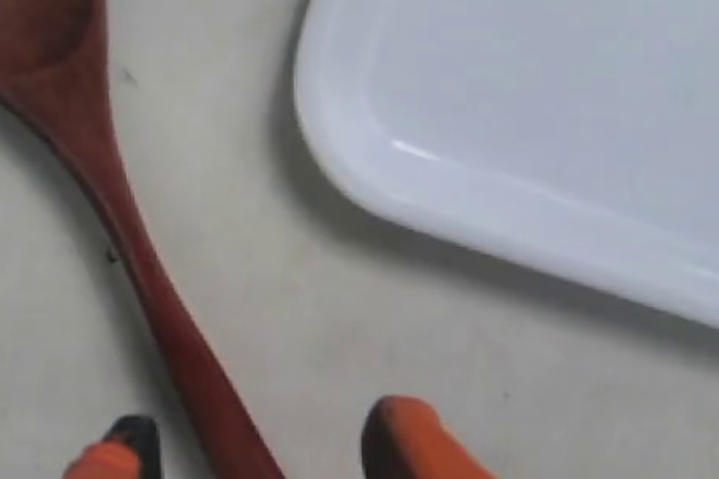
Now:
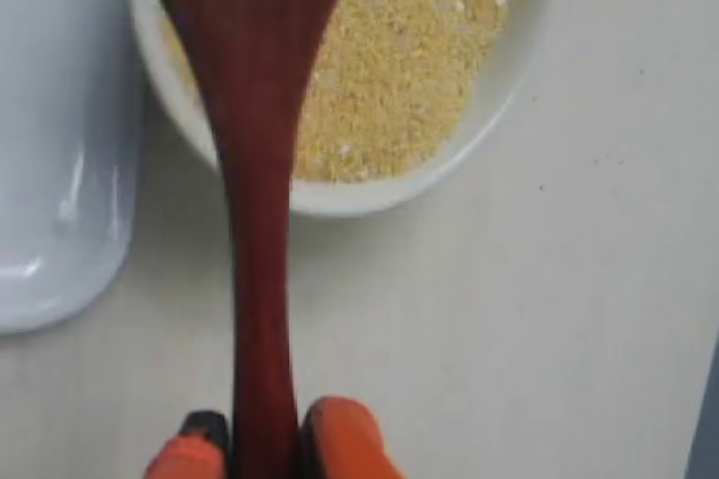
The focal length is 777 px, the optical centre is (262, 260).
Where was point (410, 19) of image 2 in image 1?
out of view
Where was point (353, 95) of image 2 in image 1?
out of view
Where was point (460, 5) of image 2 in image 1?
out of view
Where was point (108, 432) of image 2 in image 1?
out of view
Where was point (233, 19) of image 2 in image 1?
moved
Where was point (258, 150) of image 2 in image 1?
moved
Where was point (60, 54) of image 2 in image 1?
out of view
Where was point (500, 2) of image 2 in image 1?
out of view
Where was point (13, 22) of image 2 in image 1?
out of view
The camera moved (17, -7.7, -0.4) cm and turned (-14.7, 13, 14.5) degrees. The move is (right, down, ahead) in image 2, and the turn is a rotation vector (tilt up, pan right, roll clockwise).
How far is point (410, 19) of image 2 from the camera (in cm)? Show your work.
Same point in image 1: out of view, so can't triangulate
Depth by eye ≈ 22.1 cm
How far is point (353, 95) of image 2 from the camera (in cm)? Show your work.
Same point in image 1: out of view, so can't triangulate
Depth by eye ≈ 21.6 cm
